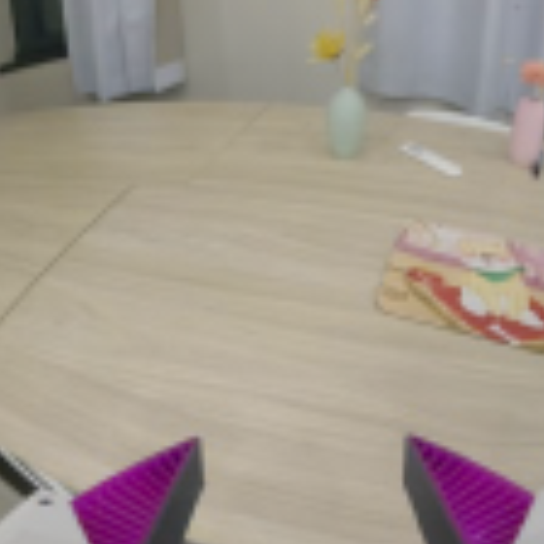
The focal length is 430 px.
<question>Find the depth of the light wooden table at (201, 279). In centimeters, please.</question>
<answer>52.0</answer>
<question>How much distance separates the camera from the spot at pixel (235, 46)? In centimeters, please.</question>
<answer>136.0</answer>
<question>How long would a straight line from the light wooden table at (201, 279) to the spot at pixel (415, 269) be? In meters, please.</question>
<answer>0.266</answer>
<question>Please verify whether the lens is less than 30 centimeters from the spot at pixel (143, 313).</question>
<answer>Nope.</answer>
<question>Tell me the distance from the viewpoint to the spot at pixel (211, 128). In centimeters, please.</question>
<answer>93.4</answer>
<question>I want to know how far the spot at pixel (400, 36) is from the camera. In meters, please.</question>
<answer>1.146</answer>
